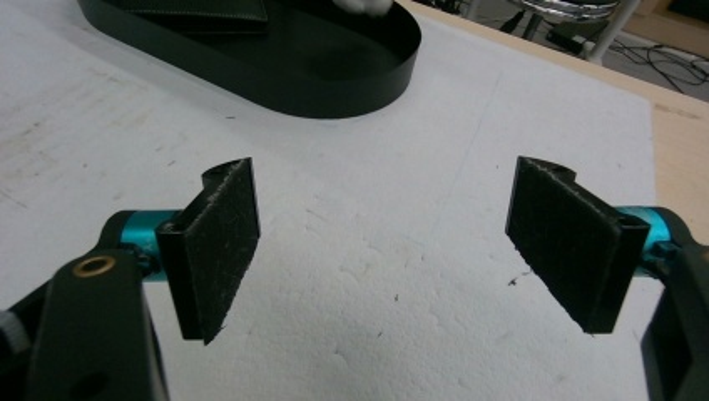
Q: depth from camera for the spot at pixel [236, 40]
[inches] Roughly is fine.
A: 12 inches
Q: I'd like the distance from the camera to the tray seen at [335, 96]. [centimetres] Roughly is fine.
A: 23 centimetres
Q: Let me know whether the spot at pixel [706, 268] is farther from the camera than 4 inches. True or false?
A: false
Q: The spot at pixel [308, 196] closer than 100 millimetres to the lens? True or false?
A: false
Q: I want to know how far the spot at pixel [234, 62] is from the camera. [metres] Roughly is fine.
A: 0.23 metres
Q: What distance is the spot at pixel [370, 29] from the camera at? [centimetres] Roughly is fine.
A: 32 centimetres
